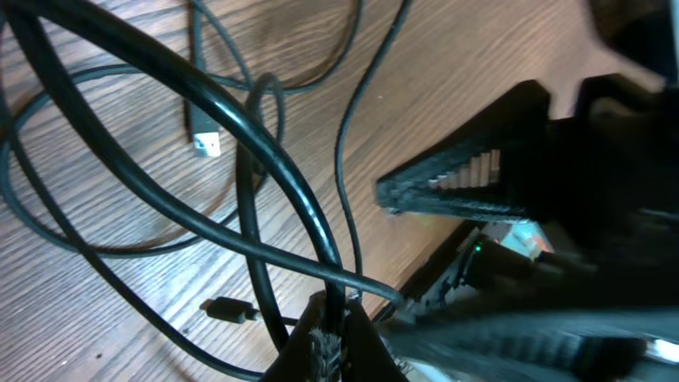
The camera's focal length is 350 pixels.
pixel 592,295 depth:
3 in.
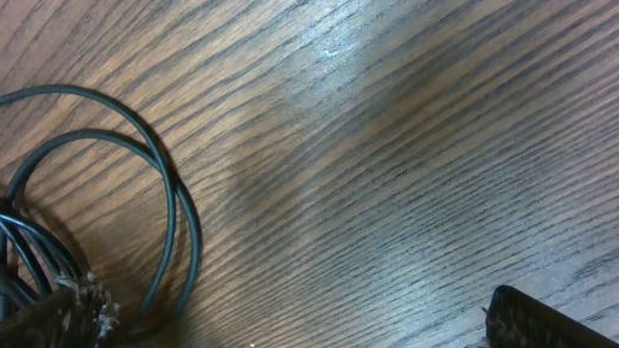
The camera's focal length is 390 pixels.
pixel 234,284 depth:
7 in.
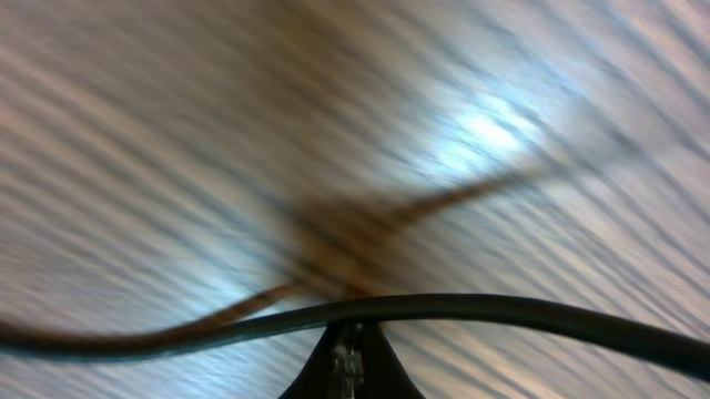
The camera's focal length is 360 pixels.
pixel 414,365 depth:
4 in.
